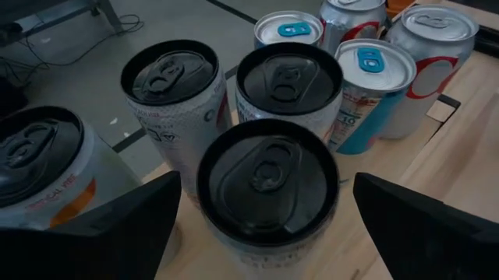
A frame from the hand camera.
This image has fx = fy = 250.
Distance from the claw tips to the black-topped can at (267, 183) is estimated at 0.6 in.
